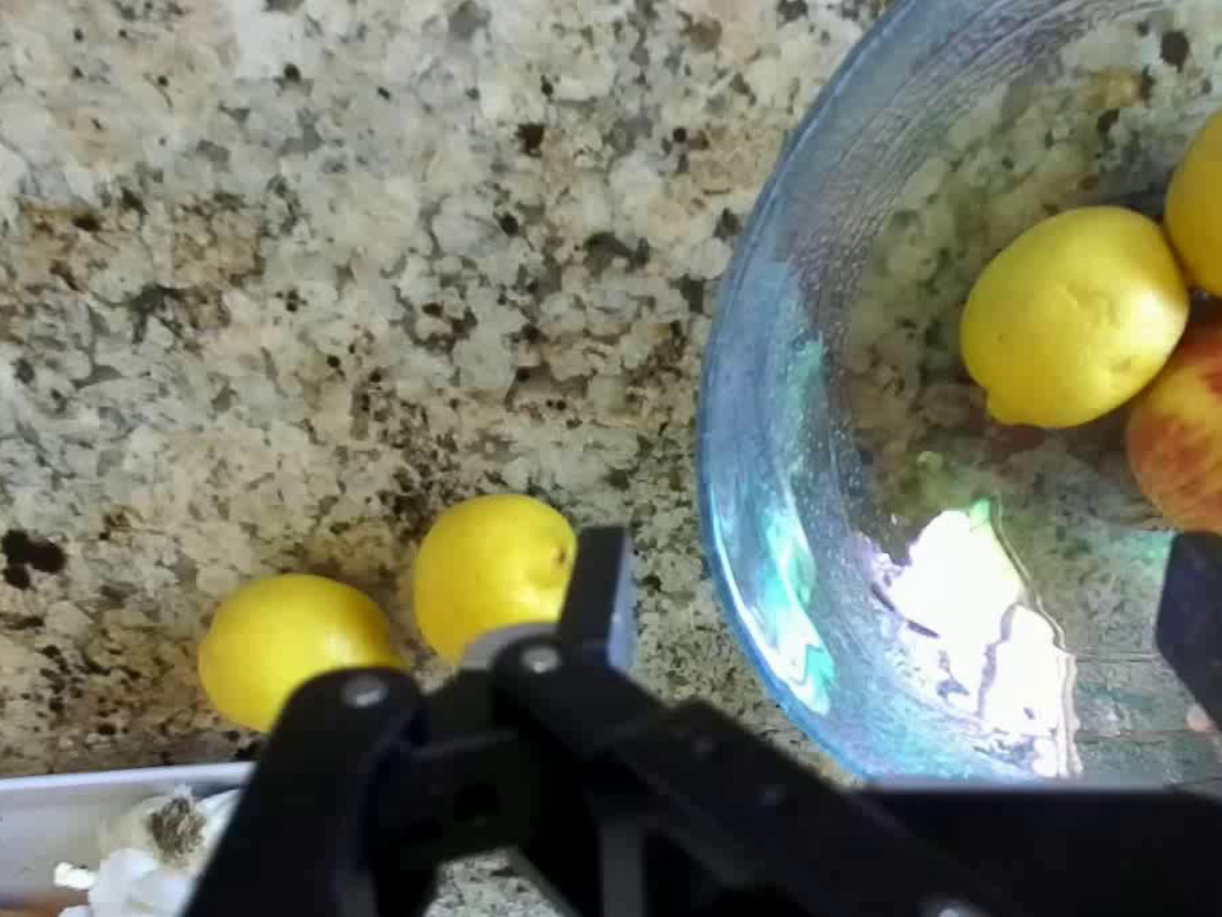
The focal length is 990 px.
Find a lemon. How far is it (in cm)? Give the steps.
Location: (1078, 300)
Opposite edges: (1029, 230), (1118, 406)
Apparent size = √((1118 − 1029)² + (406 − 230)²) = 197 px
Physical size ≈ 5.8 cm
Distance = focal length × physical size ÷ apparent size = 990 × 5.8 ÷ 197 = 29.1 cm
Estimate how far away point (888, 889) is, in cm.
7.2
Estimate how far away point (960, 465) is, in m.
0.361
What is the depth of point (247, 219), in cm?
31.7
